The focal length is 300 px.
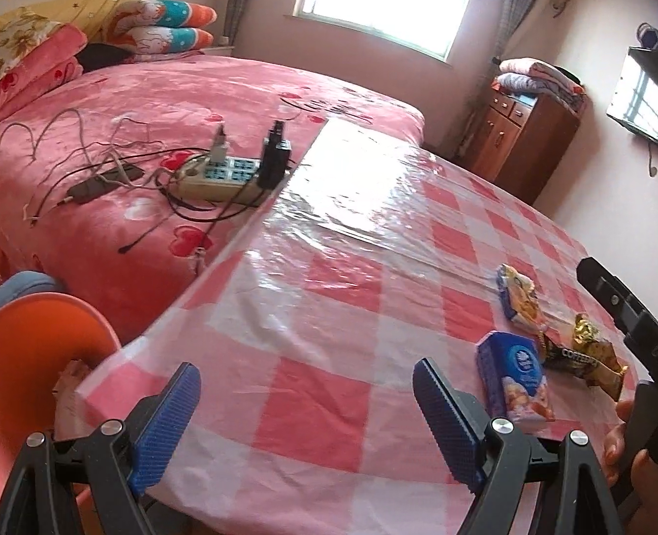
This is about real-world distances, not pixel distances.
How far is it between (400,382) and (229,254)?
161 mm

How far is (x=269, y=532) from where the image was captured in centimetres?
9.6

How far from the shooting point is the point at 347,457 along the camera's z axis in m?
0.134

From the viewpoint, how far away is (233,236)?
352mm

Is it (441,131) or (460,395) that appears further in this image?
(441,131)

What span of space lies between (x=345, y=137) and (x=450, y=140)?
7.911 ft

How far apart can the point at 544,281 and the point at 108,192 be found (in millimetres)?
650

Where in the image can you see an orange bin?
(15, 355)

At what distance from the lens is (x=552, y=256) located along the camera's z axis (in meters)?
0.401

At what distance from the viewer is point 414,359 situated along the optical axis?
0.191 meters

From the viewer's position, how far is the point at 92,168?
0.403 meters

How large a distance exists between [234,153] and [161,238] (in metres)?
0.295

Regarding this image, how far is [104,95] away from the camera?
0.726m

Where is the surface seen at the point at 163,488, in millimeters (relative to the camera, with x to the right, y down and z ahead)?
(-75, 102, 95)

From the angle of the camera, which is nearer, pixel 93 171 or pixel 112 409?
pixel 112 409

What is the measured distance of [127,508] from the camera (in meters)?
0.034

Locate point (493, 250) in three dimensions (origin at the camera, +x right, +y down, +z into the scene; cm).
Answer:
(20.5, -2.3, 33.6)

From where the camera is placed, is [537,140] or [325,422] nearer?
[325,422]
